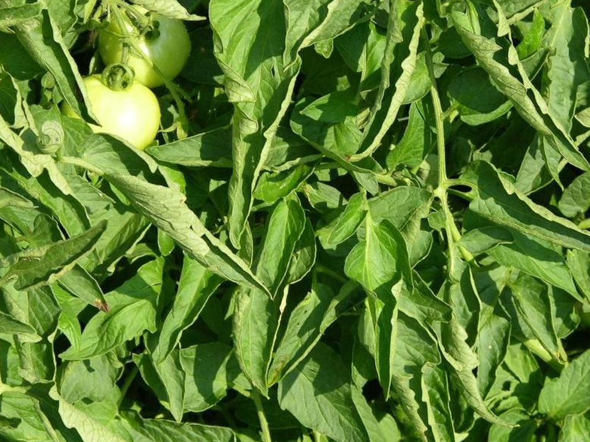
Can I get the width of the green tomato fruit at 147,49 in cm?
~5.5 cm
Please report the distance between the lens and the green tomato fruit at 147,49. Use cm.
~82.6 cm
